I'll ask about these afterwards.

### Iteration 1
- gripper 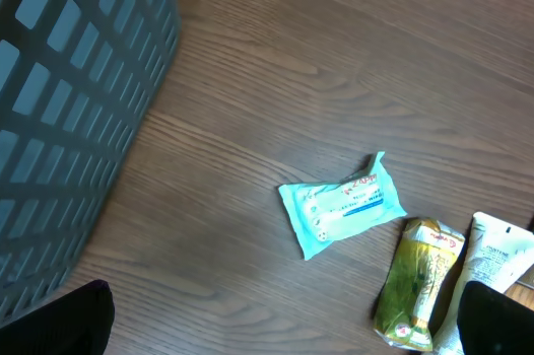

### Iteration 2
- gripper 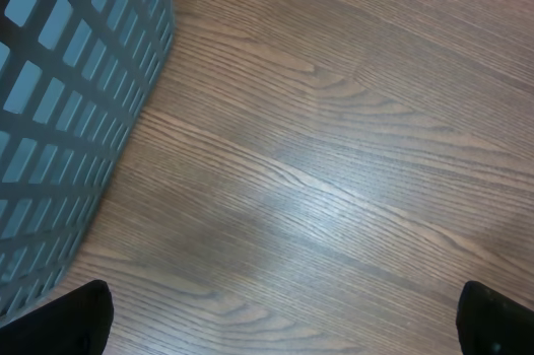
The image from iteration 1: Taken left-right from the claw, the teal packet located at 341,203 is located six centimetres to the right.
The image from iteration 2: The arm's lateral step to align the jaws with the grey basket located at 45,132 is fourteen centimetres to the left.
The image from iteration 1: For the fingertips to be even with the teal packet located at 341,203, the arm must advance twenty-three centimetres.
